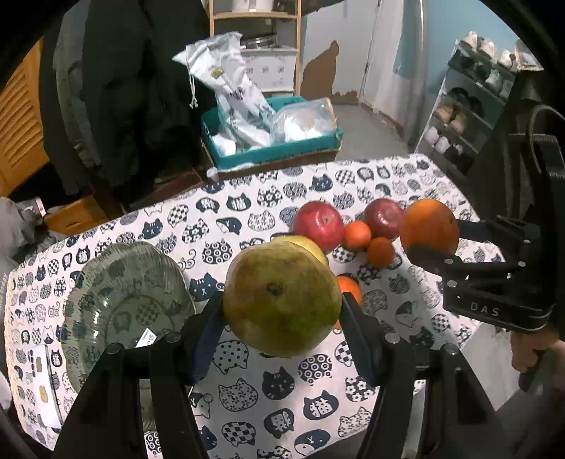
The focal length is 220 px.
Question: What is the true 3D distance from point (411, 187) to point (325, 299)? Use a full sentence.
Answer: The real-world distance between point (411, 187) and point (325, 299) is approximately 44.4cm.

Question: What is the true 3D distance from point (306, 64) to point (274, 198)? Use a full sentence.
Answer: The real-world distance between point (306, 64) and point (274, 198) is approximately 148.5cm.

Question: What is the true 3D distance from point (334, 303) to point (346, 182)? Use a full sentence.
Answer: The real-world distance between point (334, 303) and point (346, 182) is approximately 33.4cm.

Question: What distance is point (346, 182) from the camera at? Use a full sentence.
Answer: The estimated depth of point (346, 182) from the camera is 37.9cm.

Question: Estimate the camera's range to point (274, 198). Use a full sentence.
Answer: Measured from the camera, point (274, 198) is 34.6cm away.

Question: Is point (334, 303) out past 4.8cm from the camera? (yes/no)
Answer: yes

